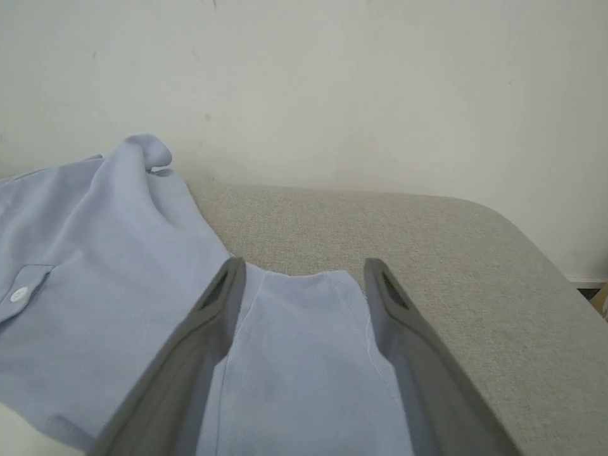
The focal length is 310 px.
depth of point (417,161)
Roughly is fine. Answer in a sentence. Point (417,161) sits 54 centimeters from the camera.
Can you tell if point (237,114) is more than 76 centimeters away from the camera? Write 1 for yes and 0 for no. 0
Can you tell how far point (560,287) is from the camera? Roughly is fine. Answer in a sentence. The distance between the camera and point (560,287) comes out to 31 centimeters.
Figure out whether point (277,375) or point (84,289) is nearer the camera. Answer in a sentence. When point (84,289) and point (277,375) are compared by distance to the camera, the closer is point (277,375).
From where the camera sits, does point (88,284) lie nearer than point (349,23)? Write 1 for yes and 0 for no. 1
how far is point (237,114) from point (88,284) in real life
Roughly is fine. Answer in a sentence. The straight-line distance between point (88,284) and point (237,114) is 34 centimeters.
Distance between point (417,161) and point (349,23) please
Roughly is fine. Tell me briefly. Straight-line distance, point (417,161) to point (349,23): 24 centimeters.
